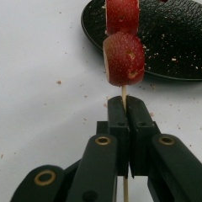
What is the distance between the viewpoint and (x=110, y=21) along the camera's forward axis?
0.093m

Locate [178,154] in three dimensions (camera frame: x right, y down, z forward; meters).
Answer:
(0.027, 0.018, 0.062)

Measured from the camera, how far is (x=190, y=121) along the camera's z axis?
0.169 metres

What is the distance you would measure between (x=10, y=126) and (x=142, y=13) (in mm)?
238

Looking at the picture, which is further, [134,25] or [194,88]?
[194,88]

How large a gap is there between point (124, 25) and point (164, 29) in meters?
0.189

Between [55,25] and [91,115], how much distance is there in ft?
0.506

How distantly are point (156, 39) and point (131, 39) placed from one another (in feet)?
0.547

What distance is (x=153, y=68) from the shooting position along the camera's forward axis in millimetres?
183

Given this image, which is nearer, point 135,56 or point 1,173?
point 135,56

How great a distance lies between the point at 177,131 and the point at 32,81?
147mm

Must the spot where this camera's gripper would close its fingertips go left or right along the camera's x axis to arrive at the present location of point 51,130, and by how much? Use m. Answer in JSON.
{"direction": "left", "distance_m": 0.054}

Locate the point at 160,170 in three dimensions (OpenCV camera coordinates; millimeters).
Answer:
(20, 24, 62)

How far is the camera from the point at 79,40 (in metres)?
0.233

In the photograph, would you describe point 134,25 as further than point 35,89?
No

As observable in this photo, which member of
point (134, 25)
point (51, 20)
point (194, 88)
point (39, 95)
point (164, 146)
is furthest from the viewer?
point (51, 20)

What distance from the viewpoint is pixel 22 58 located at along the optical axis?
0.669 ft

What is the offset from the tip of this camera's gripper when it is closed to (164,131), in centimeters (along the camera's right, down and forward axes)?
(4.4, 1.9, 4.8)

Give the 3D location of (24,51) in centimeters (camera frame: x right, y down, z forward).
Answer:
(-8.7, -5.7, 21.2)

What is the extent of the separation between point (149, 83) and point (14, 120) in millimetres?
136

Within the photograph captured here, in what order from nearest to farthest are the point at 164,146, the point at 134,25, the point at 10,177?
the point at 164,146 < the point at 134,25 < the point at 10,177

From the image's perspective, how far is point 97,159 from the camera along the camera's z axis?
0.201ft

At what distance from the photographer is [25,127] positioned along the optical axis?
15.2 centimetres

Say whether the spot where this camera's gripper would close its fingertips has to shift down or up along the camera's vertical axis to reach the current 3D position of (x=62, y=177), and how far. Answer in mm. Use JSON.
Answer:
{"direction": "down", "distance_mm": 16}

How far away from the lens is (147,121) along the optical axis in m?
0.080

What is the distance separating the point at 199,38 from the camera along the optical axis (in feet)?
0.797

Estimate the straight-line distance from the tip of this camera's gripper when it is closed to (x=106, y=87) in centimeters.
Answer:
7.7
